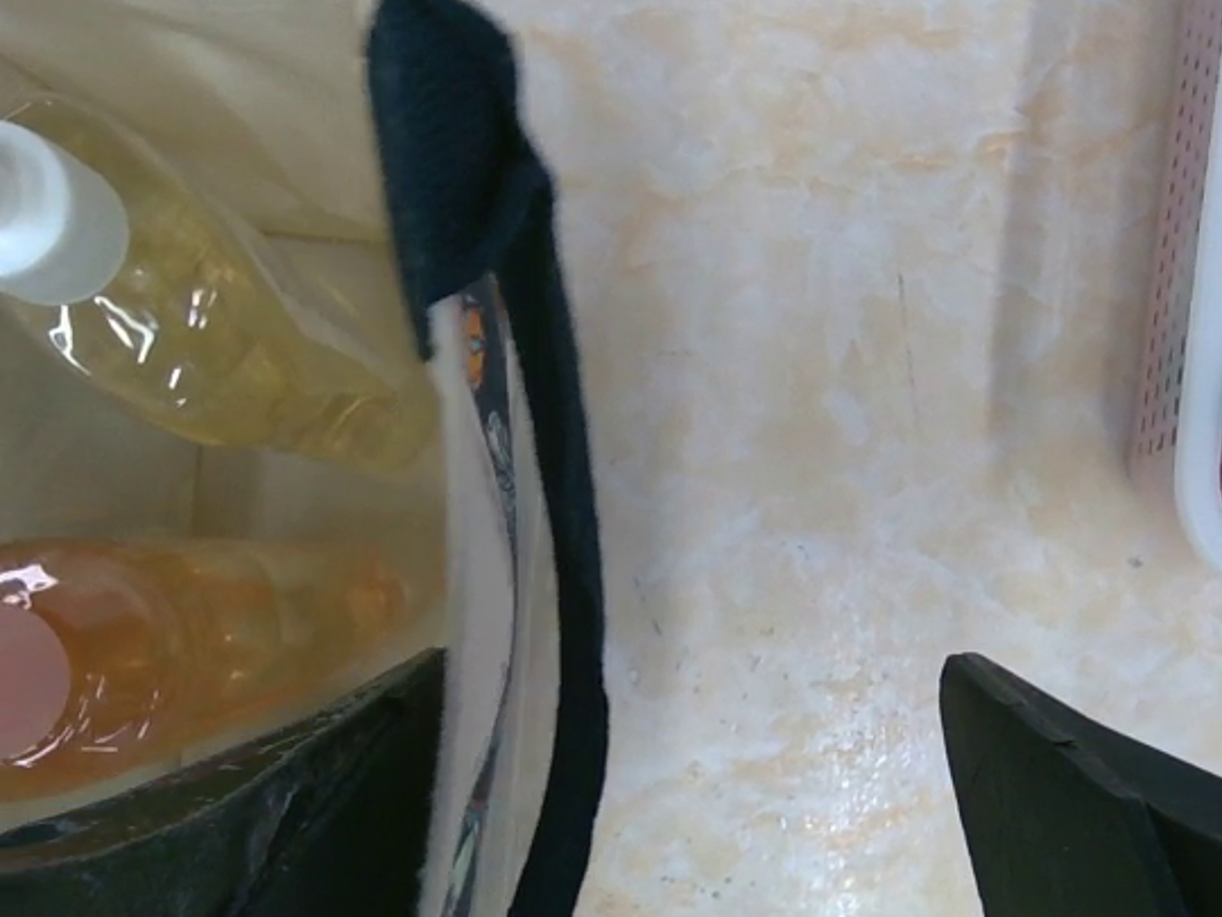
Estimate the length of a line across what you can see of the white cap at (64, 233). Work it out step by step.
Real size ≈ 3.1 cm
Opposite edges: (64, 152), (64, 304)
Size in pixels = 304 - 152 = 152 px
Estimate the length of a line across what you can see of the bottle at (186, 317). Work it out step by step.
Real size ≈ 5.0 cm
Opposite edges: (121, 399), (254, 234)
Size in pixels = √((254 - 121)² + (399 - 234)²) = 212 px
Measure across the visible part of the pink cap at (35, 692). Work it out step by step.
Real size ≈ 2.4 cm
Opposite edges: (35, 614), (35, 743)
Size in pixels = 743 - 614 = 129 px
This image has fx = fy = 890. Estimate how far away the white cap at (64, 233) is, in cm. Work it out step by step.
Distance = focal length · real size / size in pixels = 890 · 3.1 / 152 = 18.2 cm
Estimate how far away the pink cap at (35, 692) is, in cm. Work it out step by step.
Distance = focal length · real size / size in pixels = 890 · 2.4 / 129 = 16.6 cm
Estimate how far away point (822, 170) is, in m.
0.358
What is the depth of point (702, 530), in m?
0.355
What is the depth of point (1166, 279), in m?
0.339
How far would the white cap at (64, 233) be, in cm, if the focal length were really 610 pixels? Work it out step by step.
Distance = focal length · real size / size in pixels = 610 · 3.1 / 152 = 12.4 cm
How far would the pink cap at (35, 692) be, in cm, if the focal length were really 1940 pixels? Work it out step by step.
Distance = focal length · real size / size in pixels = 1940 · 2.4 / 129 = 36.1 cm
